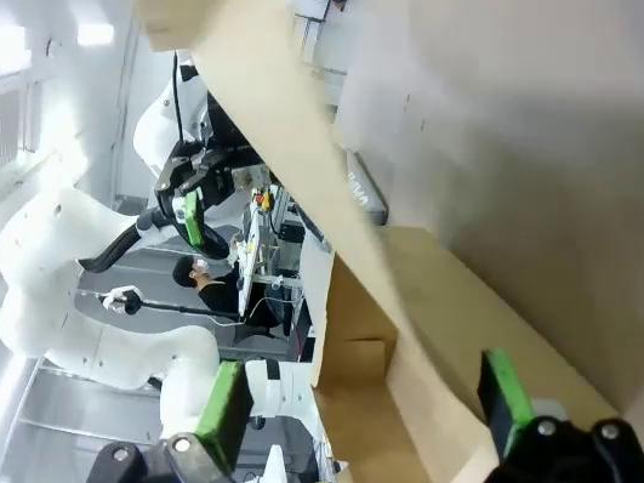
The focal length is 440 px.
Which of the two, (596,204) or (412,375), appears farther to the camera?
(412,375)

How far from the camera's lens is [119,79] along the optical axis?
183.18 inches

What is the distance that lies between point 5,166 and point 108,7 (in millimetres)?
2203

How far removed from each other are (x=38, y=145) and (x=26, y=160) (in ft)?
0.504

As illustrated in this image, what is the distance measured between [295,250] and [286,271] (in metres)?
0.138

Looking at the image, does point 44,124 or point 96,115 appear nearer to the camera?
point 44,124

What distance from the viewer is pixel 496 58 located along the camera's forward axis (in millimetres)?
332

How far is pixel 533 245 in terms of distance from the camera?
274 mm

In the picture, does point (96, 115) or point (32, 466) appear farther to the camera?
point (96, 115)

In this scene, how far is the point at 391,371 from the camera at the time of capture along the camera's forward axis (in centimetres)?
43.6

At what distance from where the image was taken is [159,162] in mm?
440

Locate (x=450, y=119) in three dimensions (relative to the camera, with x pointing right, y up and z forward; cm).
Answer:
(12.3, 11.8, 40.0)

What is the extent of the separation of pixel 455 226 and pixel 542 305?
0.132 meters

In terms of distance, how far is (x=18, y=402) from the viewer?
262.4cm

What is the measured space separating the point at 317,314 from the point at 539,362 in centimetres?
56.6

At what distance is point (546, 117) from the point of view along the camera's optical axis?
0.271m

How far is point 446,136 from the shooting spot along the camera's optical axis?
0.406m

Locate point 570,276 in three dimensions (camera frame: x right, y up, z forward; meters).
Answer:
(0.151, -0.021, 0.237)

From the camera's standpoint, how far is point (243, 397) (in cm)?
13.4

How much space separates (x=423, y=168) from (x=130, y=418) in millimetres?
3334

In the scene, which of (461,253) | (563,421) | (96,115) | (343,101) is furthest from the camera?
(96,115)

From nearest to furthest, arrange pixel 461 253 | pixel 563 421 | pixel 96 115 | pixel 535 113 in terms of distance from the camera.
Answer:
1. pixel 563 421
2. pixel 535 113
3. pixel 461 253
4. pixel 96 115

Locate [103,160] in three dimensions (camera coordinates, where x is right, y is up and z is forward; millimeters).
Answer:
(-2616, 954, 4750)
